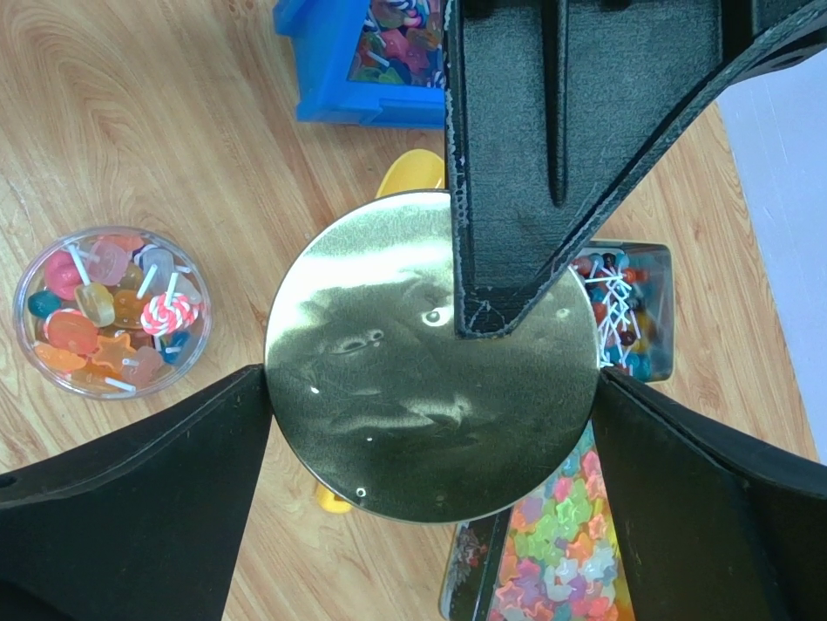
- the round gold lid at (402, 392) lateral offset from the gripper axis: left: 0.6 centimetres
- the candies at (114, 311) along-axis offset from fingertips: 9.2 centimetres
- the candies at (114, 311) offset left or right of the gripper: left: 15.3 centimetres
